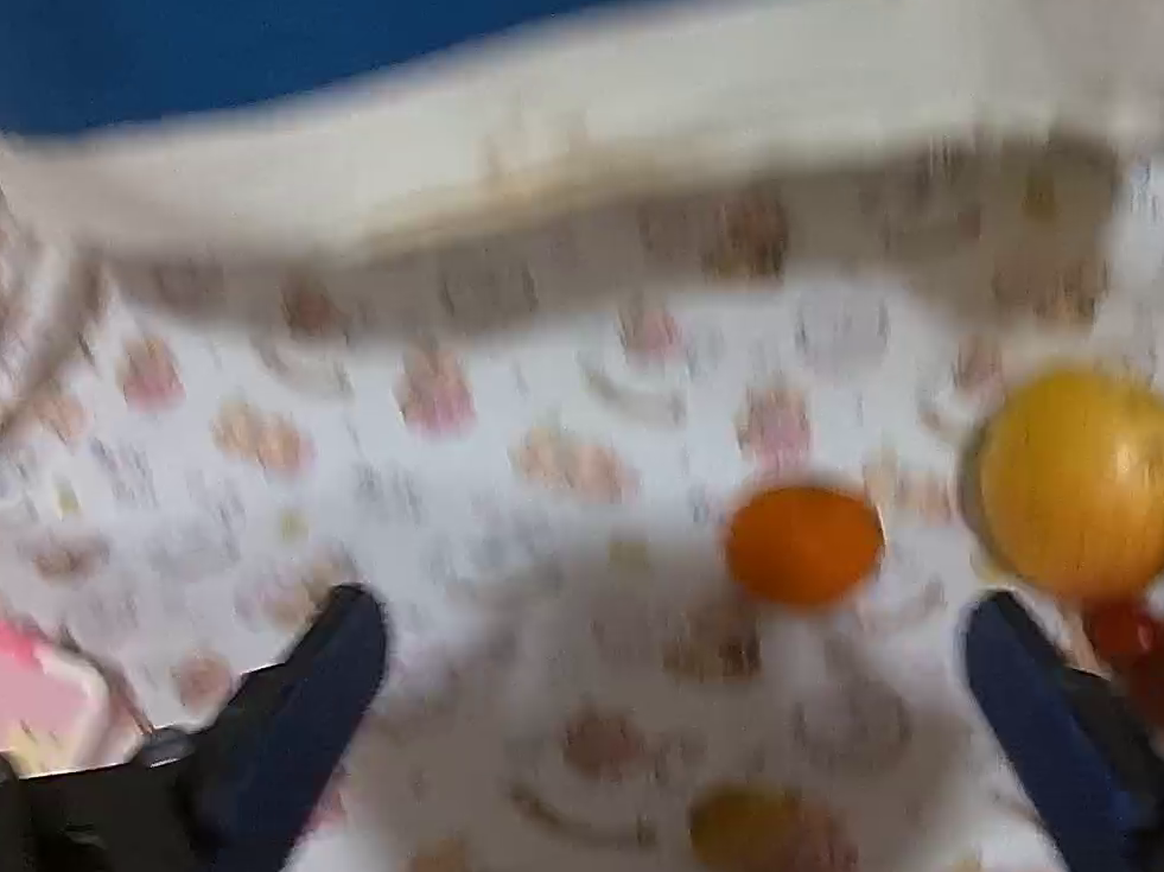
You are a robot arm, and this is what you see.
Operator: Estimate how far from the lens the smooth little orange is. Use centimeters.
Robot: That's 21 centimetres.
Operator: Find the distance between the small yellow fruit and the camera. Use centimeters.
Robot: The small yellow fruit sits about 14 centimetres away.
Operator: What does the smooth little orange measure across? Use centimeters.
Robot: About 5 centimetres across.
